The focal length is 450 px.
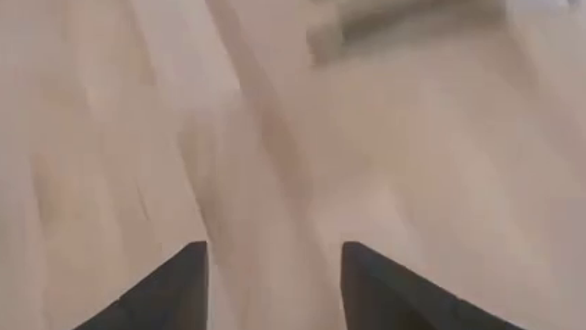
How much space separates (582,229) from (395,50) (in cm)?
12.2

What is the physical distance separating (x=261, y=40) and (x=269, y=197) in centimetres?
9.8

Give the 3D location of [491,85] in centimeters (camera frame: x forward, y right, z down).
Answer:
(24.0, 9.7, -3.9)

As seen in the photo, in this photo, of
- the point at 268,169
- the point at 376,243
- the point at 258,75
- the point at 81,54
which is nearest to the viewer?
the point at 376,243

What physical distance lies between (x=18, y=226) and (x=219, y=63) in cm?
15.3

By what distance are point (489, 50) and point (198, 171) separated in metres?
0.164

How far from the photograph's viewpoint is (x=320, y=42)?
26.3 centimetres

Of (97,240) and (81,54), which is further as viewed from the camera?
(81,54)

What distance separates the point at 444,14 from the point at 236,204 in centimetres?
15.3

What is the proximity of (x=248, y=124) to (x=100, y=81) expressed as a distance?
0.105 meters

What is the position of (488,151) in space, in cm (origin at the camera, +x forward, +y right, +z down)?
(22.7, 9.1, -0.6)

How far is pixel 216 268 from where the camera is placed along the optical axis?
0.724 feet

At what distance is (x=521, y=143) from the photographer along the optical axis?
227 mm

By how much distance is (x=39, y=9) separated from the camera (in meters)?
0.307

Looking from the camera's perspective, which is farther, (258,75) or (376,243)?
(258,75)

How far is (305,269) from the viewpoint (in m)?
0.216

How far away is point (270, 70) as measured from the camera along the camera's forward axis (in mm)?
261

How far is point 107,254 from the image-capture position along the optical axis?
9.08 inches

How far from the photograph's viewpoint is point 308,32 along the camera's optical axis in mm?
267

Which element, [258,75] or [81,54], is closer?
[258,75]

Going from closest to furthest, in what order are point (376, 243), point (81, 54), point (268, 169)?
point (376, 243) < point (268, 169) < point (81, 54)

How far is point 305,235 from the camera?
22.2cm

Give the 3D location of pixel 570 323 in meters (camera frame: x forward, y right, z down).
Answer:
(0.196, 0.112, 0.065)
